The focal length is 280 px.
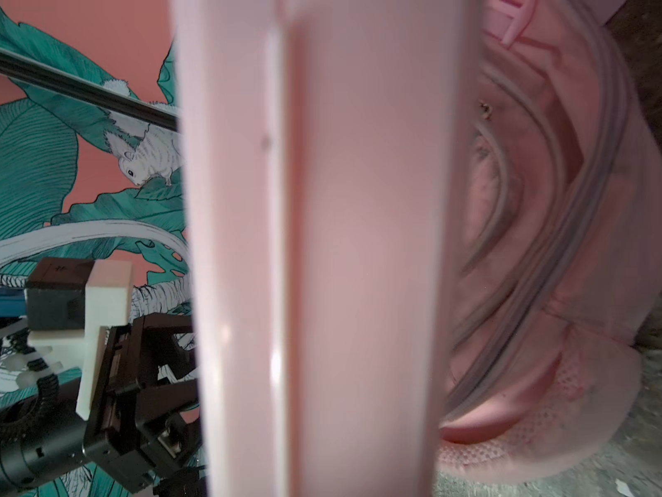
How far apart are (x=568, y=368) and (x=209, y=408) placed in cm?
15.8

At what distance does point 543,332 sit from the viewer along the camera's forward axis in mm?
144

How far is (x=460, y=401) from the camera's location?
165mm

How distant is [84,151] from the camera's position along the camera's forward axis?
65.3 centimetres

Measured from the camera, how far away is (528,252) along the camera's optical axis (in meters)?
0.158

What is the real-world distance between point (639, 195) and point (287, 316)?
0.568ft

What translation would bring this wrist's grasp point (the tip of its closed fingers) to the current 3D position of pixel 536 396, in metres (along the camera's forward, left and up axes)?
(0.054, -0.111, -0.018)

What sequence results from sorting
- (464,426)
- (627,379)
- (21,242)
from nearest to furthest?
(627,379) → (464,426) → (21,242)

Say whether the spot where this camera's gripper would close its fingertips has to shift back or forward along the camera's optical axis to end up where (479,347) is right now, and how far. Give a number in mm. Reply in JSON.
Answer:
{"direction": "forward", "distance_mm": 78}

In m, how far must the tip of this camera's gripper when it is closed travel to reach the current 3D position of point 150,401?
0.139

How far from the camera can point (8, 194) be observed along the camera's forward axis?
1.840 feet

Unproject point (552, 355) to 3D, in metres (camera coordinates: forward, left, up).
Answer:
(0.142, -0.108, -0.049)

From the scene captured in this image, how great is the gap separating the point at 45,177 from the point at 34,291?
70.4 centimetres

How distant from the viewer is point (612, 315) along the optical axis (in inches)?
5.45

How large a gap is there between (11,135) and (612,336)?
38.37 inches

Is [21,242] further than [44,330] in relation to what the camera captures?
Yes

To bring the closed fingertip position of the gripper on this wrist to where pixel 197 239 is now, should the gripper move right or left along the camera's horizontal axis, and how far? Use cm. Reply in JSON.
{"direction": "left", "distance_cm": 2.0}

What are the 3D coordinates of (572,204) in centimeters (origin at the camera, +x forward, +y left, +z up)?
(14.3, -11.7, 2.0)

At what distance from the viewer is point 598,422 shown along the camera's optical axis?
12.9cm

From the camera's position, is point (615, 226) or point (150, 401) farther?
point (150, 401)

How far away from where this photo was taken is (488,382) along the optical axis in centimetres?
15.7

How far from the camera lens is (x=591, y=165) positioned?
0.464 feet

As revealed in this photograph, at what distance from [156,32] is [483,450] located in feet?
2.419

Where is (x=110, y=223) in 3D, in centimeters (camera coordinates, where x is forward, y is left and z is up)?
(67.0, 55.5, 5.9)

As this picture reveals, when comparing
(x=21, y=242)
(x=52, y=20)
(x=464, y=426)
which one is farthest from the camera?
(x=21, y=242)

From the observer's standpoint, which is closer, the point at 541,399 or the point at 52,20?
the point at 541,399

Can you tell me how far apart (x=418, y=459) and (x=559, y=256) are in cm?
13.2
